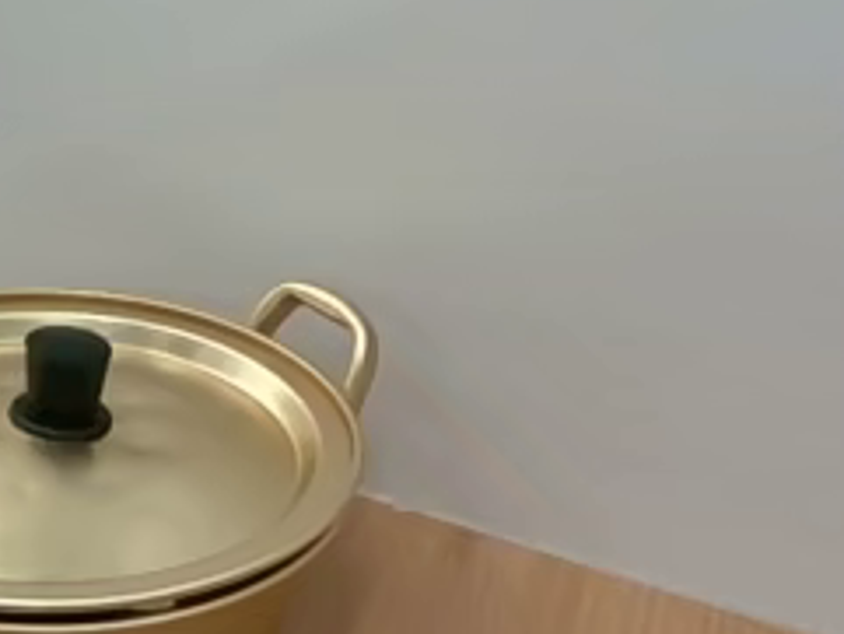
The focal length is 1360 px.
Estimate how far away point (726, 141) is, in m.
0.434
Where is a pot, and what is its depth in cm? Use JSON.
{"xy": [36, 516], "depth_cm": 34.5}
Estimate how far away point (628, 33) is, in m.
0.423
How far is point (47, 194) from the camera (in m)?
0.494
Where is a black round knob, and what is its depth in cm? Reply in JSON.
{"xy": [68, 359], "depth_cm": 36.7}
